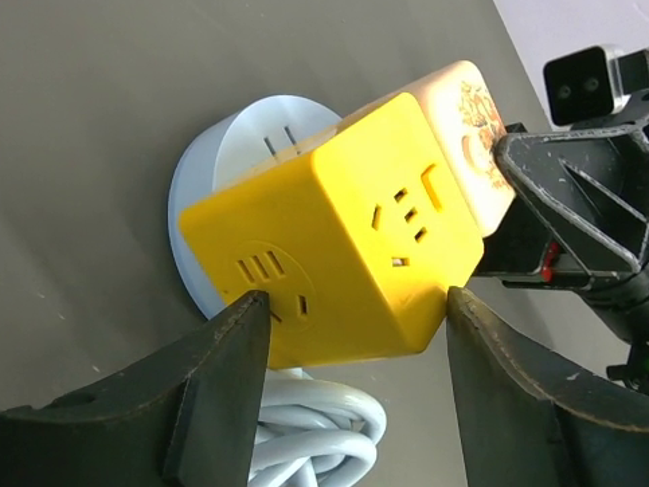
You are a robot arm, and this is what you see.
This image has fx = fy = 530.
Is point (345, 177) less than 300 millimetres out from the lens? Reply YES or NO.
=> YES
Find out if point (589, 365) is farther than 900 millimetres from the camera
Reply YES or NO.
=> NO
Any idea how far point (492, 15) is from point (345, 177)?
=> Approx. 404 millimetres
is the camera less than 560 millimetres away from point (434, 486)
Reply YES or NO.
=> YES
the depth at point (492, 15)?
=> Approx. 452 millimetres
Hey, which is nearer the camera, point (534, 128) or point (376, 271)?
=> Point (376, 271)
